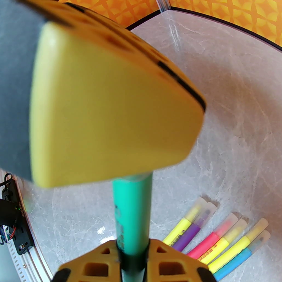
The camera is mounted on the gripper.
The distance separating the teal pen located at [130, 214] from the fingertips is 35 millimetres.
